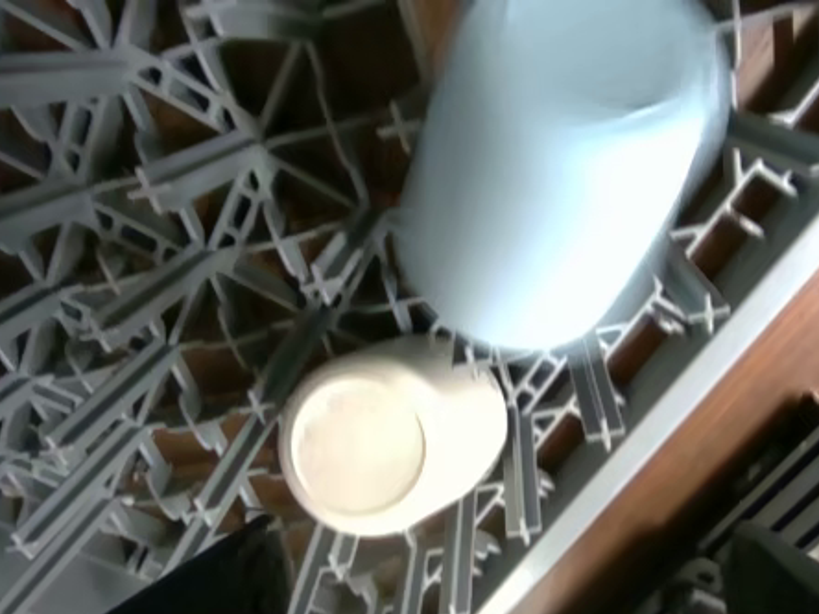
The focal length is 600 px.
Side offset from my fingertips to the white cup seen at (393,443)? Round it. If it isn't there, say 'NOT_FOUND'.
Left 0.03 m
